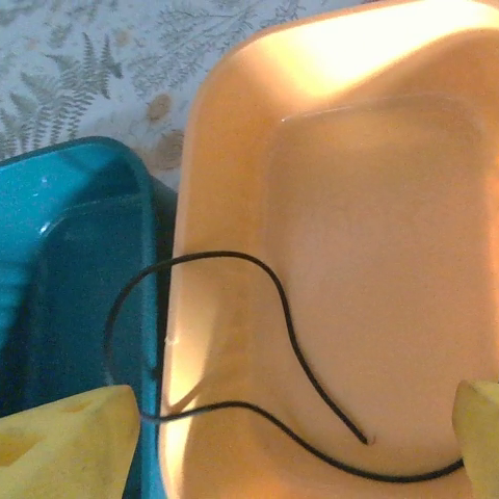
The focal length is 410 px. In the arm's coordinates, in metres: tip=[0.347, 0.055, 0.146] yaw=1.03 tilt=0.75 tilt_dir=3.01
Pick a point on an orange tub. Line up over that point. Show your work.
Orange tub: at (374, 148)
Going straight down, the gripper lands at: (379, 369)
Offset right in the image ≈ 0.007 m
Offset up in the image ≈ 0.123 m
Image right, in the arm's axes = (cos(yaw), sin(yaw)) = (cos(1.03), sin(1.03)) = (0.515, 0.857)
Image up, in the arm's axes = (-sin(yaw), cos(yaw)) = (-0.857, 0.515)
Move = offset right × image right + offset up × image up = 0.007 × (0.515, 0.857) + 0.123 × (-0.857, 0.515) = (-0.102, 0.069) m
Target = tip + move = (0.347, 0.055) + (-0.102, 0.069) = (0.245, 0.124) m
Distance to move = √((-0.102)² + 0.069²) = 0.123 m
Already lined up (within 0.02 m)? 0.123 ≥ 0.02, so no
